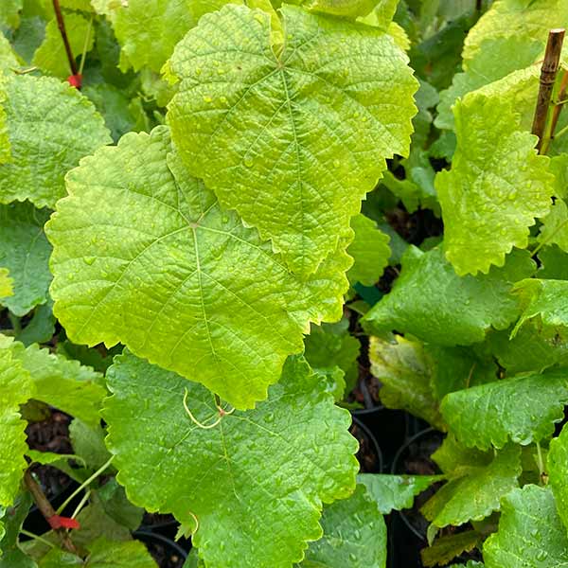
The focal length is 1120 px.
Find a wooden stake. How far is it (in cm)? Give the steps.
Position in the image: (547, 81)
Edges: (539, 151), (558, 28)
Size in pixels = √((558 − 539)² + (151 − 28)²) = 124 px
Physical size ≈ 6.5 cm
Depth = focal length × physical size / size in pixels = 1120 × 6.5 / 124 = 58.7 cm
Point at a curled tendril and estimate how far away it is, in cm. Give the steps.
Position in the image: (203, 424)
Edges: (184, 407), (221, 418)
Size in pixels = √((221 − 184)² + (418 − 407)²) = 39 px
Physical size ≈ 2.0 cm
Depth = focal length × physical size / size in pixels = 1120 × 2.0 / 39 = 57.4 cm
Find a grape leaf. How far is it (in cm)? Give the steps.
Position in the image: (177, 272)
Edges: (66, 198), (296, 351)
Size in pixels = √((296 − 66)² + (351 − 198)²) = 276 px
Physical size ≈ 12.7 cm
Depth = focal length × physical size / size in pixels = 1120 × 12.7 / 276 = 51.5 cm
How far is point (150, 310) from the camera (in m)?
0.512
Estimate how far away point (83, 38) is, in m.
0.777
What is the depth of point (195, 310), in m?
0.513
